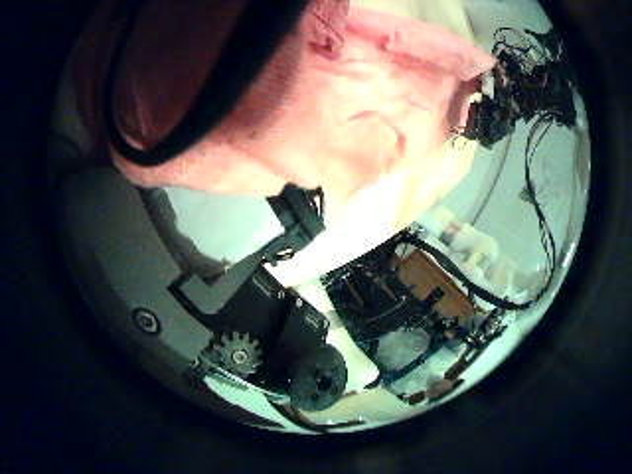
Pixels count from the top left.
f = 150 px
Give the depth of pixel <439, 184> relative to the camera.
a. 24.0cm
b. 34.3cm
b
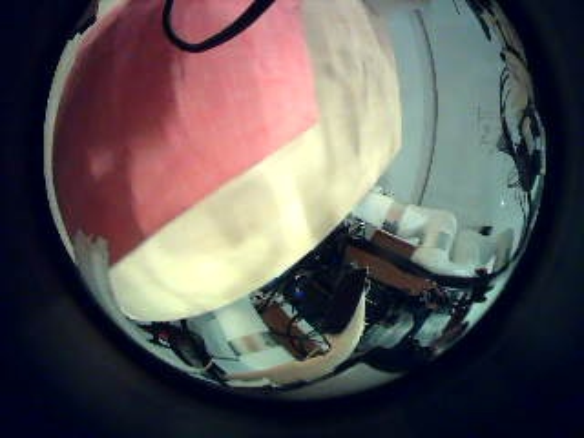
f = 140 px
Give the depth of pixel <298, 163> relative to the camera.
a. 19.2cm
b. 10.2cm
a
